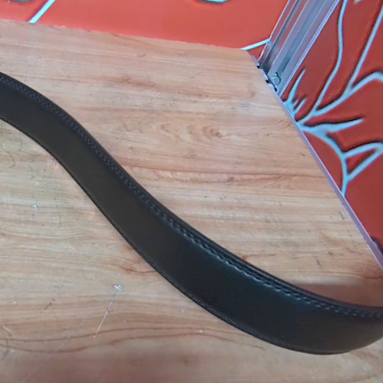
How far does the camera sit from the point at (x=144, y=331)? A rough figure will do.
approximately 0.19 metres
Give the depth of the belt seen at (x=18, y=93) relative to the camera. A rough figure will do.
approximately 0.24 metres
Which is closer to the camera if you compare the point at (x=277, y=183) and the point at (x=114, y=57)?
the point at (x=277, y=183)
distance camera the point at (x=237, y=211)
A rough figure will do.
approximately 0.28 metres
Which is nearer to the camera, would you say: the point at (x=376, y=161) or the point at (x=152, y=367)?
the point at (x=152, y=367)
